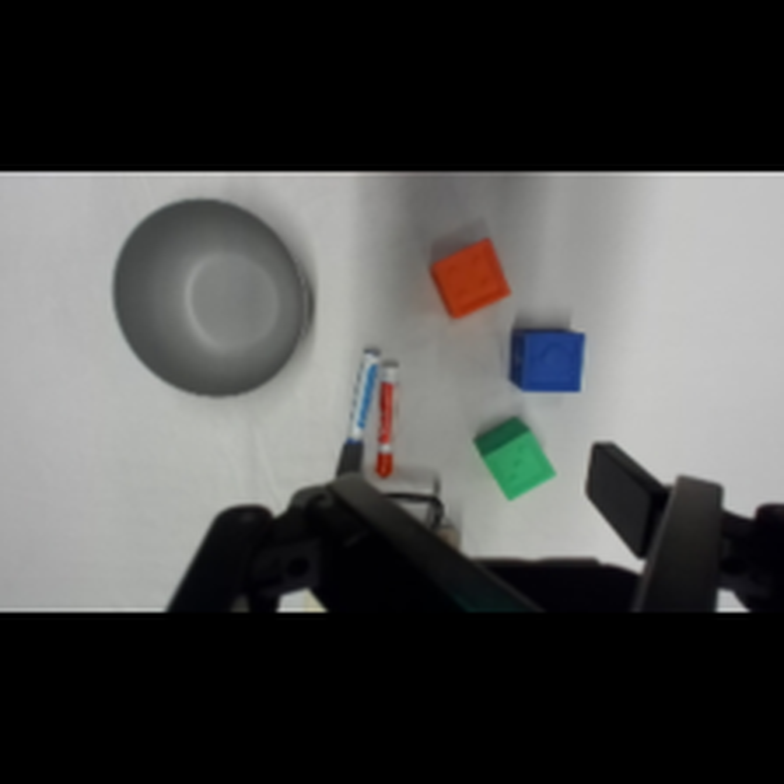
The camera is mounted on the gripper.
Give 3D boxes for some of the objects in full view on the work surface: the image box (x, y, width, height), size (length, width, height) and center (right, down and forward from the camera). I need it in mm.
- blue cube: [511, 329, 73, 63], [61, 56, 54], [147, -34, 414] mm
- green cube: [476, 420, 80, 80], [65, 54, 52], [123, 64, 435] mm
- gray bowl: [116, 200, 192, 196], [172, 165, 54], [-169, -87, 415] mm

